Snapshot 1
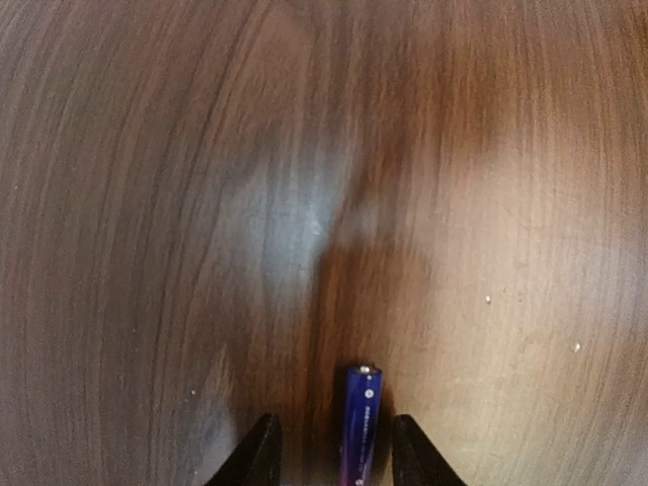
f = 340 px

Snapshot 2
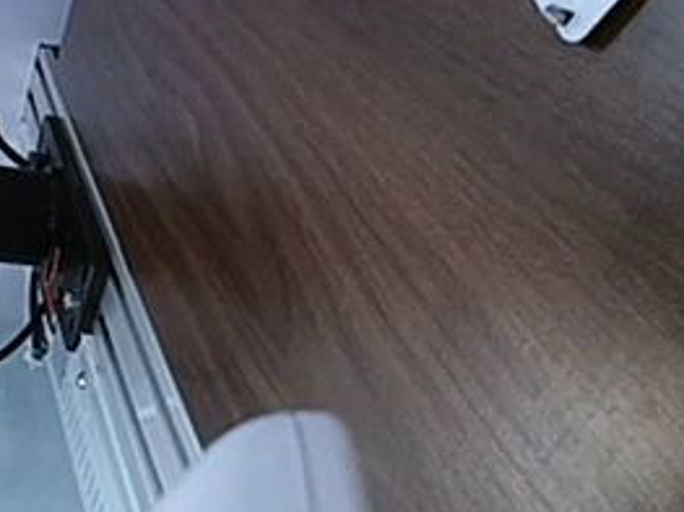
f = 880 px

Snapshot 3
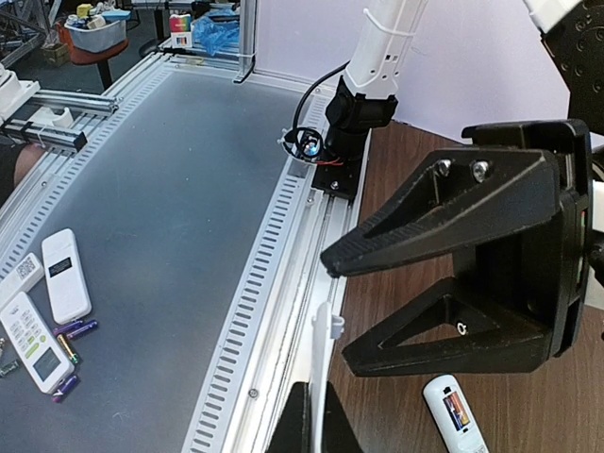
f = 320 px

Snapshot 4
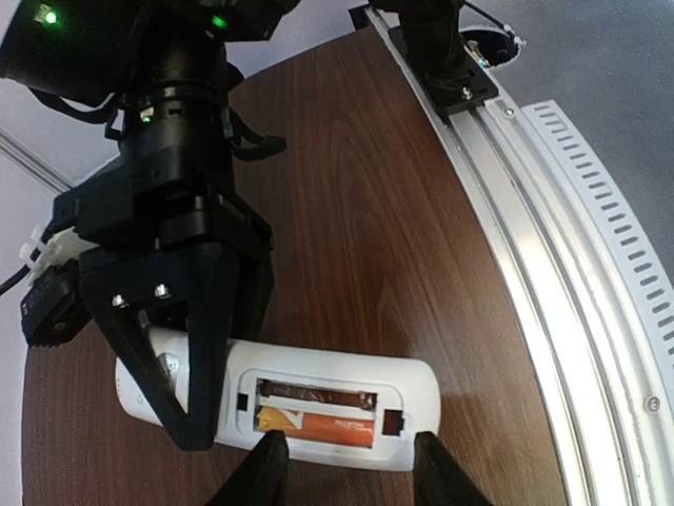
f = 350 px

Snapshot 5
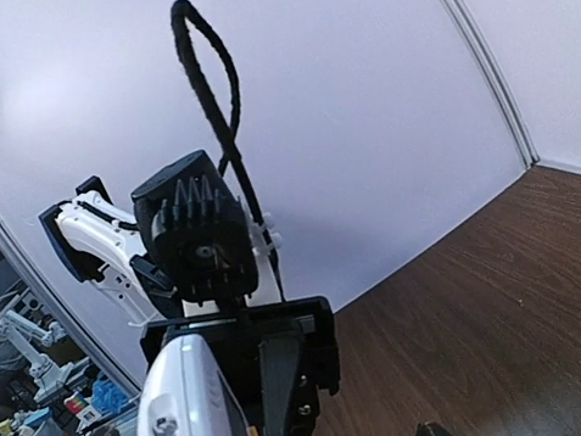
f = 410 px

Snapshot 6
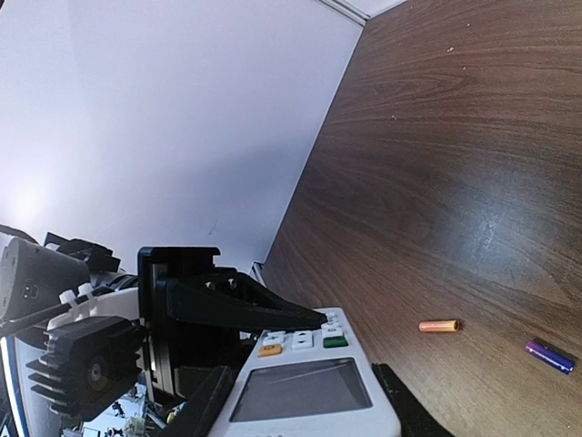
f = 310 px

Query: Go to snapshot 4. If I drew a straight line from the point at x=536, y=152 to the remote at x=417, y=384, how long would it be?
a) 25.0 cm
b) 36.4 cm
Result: a
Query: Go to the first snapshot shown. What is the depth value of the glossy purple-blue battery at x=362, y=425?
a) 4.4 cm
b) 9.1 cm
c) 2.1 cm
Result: b
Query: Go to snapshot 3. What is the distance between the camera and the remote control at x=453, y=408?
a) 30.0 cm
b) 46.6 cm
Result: a
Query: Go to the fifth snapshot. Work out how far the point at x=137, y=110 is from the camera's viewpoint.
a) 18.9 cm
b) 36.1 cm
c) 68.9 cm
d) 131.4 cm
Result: c
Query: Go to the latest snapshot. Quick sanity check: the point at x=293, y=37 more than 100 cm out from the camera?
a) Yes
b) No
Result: b
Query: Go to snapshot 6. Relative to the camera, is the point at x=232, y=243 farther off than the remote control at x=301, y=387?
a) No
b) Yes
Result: b
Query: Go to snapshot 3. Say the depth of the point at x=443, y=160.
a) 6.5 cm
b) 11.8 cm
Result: b
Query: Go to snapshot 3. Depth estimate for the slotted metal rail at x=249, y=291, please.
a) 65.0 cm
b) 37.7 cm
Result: b
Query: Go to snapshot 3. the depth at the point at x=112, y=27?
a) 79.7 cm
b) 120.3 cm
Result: b
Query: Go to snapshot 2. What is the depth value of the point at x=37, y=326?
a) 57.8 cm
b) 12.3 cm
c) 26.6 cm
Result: a
